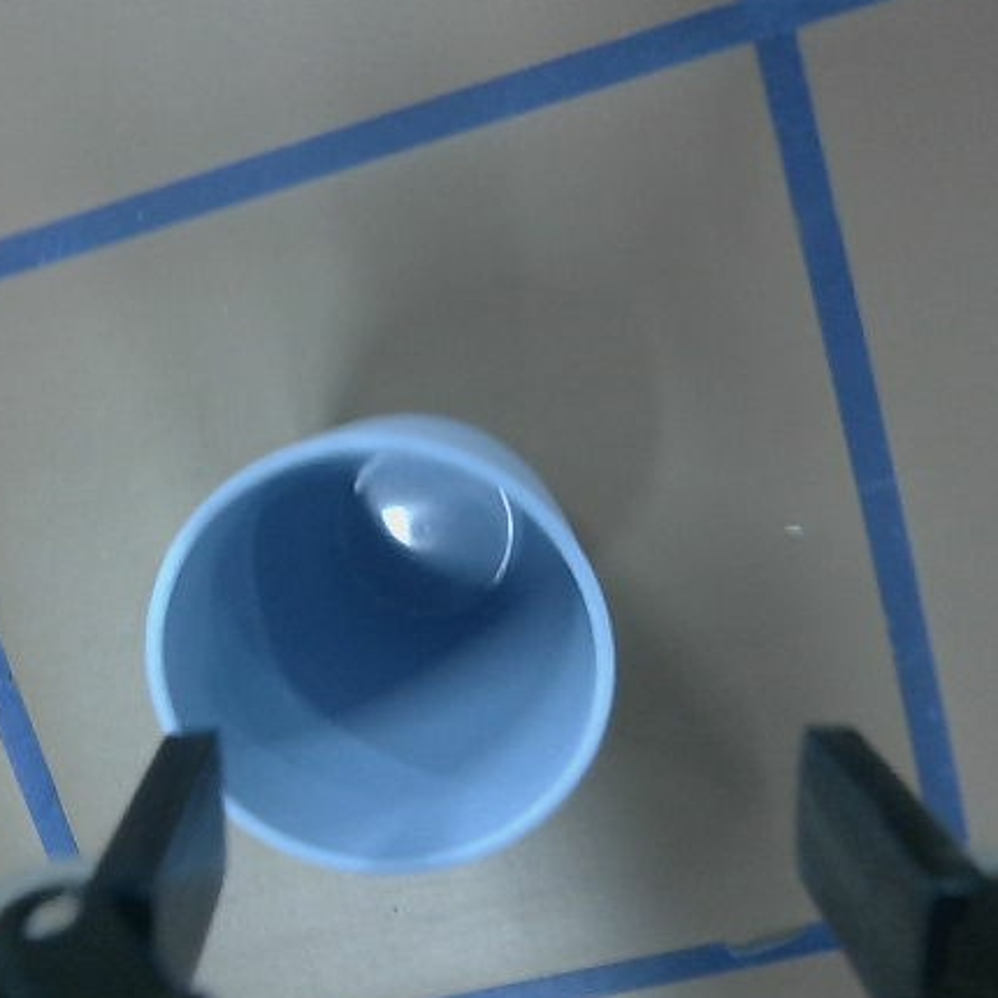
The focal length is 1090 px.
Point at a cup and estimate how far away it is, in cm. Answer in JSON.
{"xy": [379, 613], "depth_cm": 27.8}
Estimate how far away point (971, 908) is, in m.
0.103
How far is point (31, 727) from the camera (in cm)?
30.1
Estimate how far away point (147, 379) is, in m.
0.277
